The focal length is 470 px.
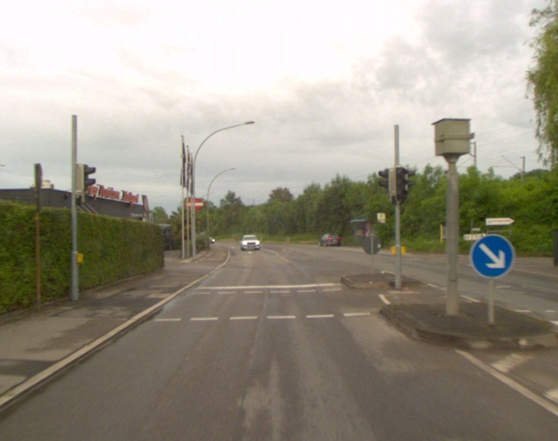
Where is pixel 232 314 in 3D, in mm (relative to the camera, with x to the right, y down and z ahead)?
(-996, 1987, 9909)

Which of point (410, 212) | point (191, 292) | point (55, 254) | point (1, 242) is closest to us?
point (1, 242)

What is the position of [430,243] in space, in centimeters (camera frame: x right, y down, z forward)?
(1213, 191, 3808)

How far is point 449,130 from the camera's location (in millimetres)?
7172

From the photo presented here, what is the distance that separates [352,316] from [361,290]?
3.14 m

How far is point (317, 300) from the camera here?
1168cm

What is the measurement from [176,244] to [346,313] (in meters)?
40.7

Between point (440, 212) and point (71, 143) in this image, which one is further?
point (440, 212)

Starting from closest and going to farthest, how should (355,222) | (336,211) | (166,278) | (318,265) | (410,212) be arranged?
(166,278) → (318,265) → (410,212) → (355,222) → (336,211)

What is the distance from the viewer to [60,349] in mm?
6821

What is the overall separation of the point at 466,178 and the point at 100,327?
33.1 m

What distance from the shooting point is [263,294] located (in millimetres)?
12920

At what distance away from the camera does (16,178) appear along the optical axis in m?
10.9

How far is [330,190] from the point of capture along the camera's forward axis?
64942mm

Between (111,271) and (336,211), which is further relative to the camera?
(336,211)

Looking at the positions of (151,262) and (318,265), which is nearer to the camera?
(151,262)

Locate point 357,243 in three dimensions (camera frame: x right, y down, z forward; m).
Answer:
(8.93, 2.69, 54.07)

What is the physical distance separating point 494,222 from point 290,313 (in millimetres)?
29214

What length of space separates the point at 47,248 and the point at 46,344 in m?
3.48

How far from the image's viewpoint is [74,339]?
7.46m

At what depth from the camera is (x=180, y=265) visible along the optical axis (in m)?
25.1

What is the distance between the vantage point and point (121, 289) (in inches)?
552

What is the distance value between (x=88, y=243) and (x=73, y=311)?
249cm
